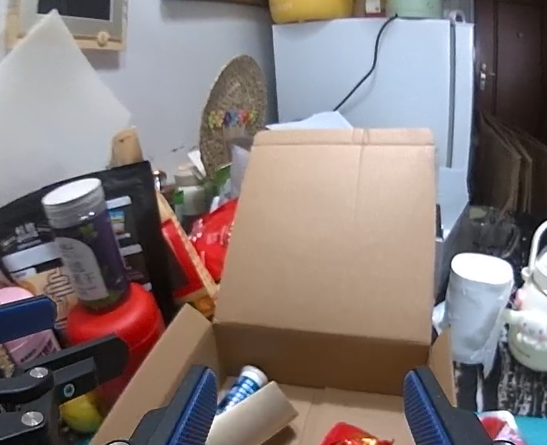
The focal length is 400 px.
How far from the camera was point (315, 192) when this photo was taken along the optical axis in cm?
44.7

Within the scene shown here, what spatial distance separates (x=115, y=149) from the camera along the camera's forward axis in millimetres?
418

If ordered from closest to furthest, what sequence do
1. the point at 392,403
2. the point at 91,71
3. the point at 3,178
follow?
1. the point at 392,403
2. the point at 3,178
3. the point at 91,71

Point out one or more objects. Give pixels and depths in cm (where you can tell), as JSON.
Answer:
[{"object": "blue tube", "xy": [240, 386]}, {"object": "open cardboard box", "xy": [140, 408]}, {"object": "paper roll", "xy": [476, 305], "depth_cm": 40.2}, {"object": "small gold carton", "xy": [249, 427], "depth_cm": 32.7}]

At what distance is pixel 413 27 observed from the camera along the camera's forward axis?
81.7 cm

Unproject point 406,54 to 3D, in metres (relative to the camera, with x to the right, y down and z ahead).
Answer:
(0.307, -0.411, 0.849)

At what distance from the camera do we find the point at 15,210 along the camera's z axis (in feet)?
1.281

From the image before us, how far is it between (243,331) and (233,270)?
0.069m

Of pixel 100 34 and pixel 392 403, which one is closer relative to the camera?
pixel 392 403

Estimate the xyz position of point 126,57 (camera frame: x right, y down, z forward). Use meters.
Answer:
(-0.269, -0.302, 0.639)

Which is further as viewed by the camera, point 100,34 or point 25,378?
point 100,34

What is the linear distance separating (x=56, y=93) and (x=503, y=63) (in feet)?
12.189

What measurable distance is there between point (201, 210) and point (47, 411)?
2.193 ft

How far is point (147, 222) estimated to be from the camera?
421mm

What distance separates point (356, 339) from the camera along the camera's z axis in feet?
1.217

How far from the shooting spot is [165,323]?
0.458 m

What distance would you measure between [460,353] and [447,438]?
422mm

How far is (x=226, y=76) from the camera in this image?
62.8 cm
